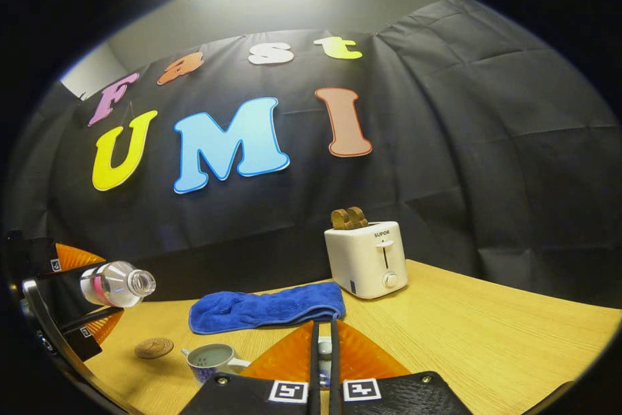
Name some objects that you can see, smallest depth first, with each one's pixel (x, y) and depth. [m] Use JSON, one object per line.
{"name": "white cup", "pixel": [205, 361], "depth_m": 0.171}
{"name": "blue towel", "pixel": [223, 312], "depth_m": 0.402}
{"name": "white toaster", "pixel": [368, 262], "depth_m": 0.405}
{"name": "colorful letter cutout", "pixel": [251, 127], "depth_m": 0.593}
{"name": "colorful letter cutout", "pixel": [349, 140], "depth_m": 0.673}

